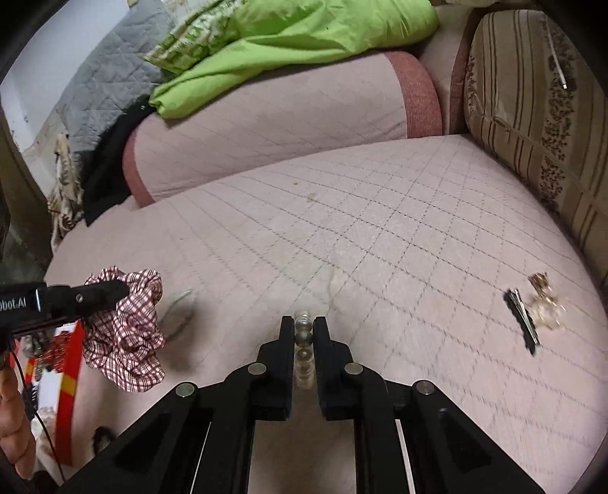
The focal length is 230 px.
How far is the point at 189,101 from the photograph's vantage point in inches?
13.85

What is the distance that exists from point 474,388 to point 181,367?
260mm

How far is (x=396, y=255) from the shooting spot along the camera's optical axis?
216mm

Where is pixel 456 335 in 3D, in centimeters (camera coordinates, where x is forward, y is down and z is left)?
(15.1, 5.9, -12.6)

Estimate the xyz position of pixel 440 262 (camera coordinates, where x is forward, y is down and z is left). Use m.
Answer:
(0.197, 0.000, -0.136)

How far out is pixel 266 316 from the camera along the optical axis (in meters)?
0.214

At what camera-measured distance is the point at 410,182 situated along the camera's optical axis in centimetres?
28.4

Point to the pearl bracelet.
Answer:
(303, 344)

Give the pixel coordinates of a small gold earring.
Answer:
(545, 300)

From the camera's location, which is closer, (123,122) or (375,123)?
(375,123)

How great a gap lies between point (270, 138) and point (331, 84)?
0.166m

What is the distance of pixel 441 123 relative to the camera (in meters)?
0.376

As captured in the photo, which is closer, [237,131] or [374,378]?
[374,378]

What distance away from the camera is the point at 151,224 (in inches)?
15.87

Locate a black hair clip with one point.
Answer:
(523, 319)

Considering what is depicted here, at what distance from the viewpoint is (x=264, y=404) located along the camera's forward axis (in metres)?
0.065

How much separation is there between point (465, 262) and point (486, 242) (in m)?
0.045

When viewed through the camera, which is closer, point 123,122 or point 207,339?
point 207,339

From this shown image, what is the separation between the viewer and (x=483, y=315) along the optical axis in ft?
0.496
